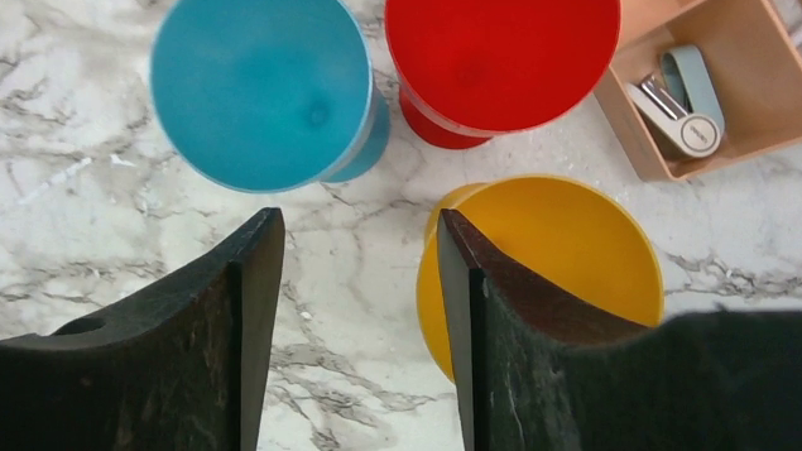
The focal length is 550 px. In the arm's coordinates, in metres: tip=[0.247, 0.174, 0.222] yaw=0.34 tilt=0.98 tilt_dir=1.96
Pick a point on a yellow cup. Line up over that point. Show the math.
Yellow cup: pixel (555, 224)
Spot straight below the gripper: (398, 215)
Error right in the picture ≈ 0.065 m
Error up in the picture ≈ -0.003 m
Picture right, in the arm's axes = (cos(yaw), sin(yaw)) = (cos(0.34), sin(0.34)) = (0.943, 0.333)
Picture up, in the arm's axes = (-sin(yaw), cos(yaw)) = (-0.333, 0.943)
Move = error right × picture right + error up × picture up = 0.065 × (0.943, 0.333) + (-0.003) × (-0.333, 0.943) = (0.062, 0.019) m
Target = tip + move = (0.247, 0.174) + (0.062, 0.019) = (0.309, 0.193) m
Distance to move = √(0.062² + 0.019²) = 0.065 m
Already lined up (within 0.02 m)? 0.065 ≥ 0.02, so no
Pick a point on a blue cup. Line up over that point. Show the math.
Blue cup: pixel (273, 115)
Spot straight below the gripper: (398, 215)
Error right in the picture ≈ -0.063 m
Error up in the picture ≈ 0.053 m
Picture right, in the arm's axes = (cos(yaw), sin(yaw)) = (cos(0.34), sin(0.34)) = (0.943, 0.333)
Picture up, in the arm's axes = (-sin(yaw), cos(yaw)) = (-0.333, 0.943)
Move = error right × picture right + error up × picture up = -0.063 × (0.943, 0.333) + 0.053 × (-0.333, 0.943) = (-0.077, 0.029) m
Target = tip + move = (0.247, 0.174) + (-0.077, 0.029) = (0.170, 0.203) m
Distance to move = √((-0.077)² + 0.029²) = 0.082 m
Already lined up (within 0.02 m)? 0.082 ≥ 0.02, so no
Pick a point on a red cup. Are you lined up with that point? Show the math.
Red cup: pixel (503, 1)
Spot straight below the gripper: (398, 215)
Error right in the picture ≈ 0.049 m
Error up in the picture ≈ 0.085 m
Picture right, in the arm's axes = (cos(yaw), sin(yaw)) = (cos(0.34), sin(0.34)) = (0.943, 0.333)
Picture up, in the arm's axes = (-sin(yaw), cos(yaw)) = (-0.333, 0.943)
Move = error right × picture right + error up × picture up = 0.049 × (0.943, 0.333) + 0.085 × (-0.333, 0.943) = (0.018, 0.096) m
Target = tip + move = (0.247, 0.174) + (0.018, 0.096) = (0.265, 0.270) m
Distance to move = √(0.018² + 0.096²) = 0.098 m
Lined up (within 0.02 m)? 0.098 ≥ 0.02, so no
